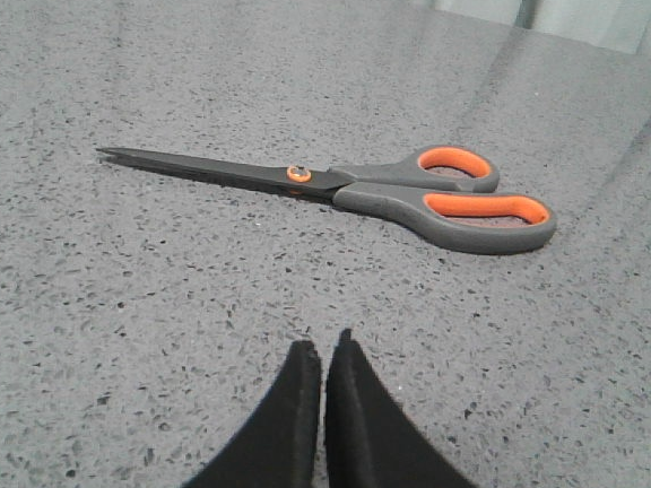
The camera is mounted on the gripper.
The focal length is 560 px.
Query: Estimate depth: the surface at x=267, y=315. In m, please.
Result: 0.187 meters
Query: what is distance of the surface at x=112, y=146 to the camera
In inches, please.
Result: 9.7 inches
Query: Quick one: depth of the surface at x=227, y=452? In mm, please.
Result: 75 millimeters
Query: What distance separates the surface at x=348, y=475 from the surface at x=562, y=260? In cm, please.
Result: 20.7 centimeters
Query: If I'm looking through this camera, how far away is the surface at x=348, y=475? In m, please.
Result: 0.078 meters
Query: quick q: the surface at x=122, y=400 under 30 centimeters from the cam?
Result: yep
